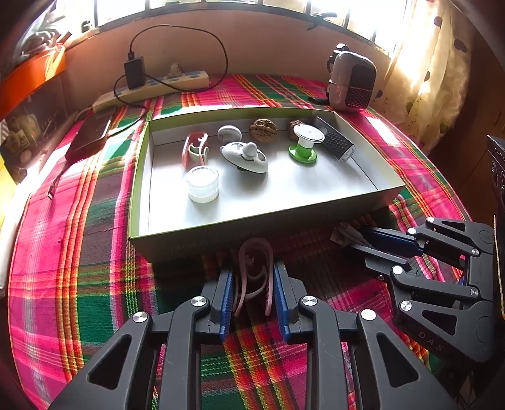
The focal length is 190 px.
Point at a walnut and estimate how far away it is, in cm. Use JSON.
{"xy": [263, 130], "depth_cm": 19.4}
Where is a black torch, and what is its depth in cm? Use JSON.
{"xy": [335, 143], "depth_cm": 20.2}
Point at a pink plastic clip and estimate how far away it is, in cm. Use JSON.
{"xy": [253, 271], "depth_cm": 12.6}
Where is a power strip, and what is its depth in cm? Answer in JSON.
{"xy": [151, 87], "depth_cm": 28.4}
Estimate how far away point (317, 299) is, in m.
0.08
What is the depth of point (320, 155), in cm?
21.5
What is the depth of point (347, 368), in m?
0.09
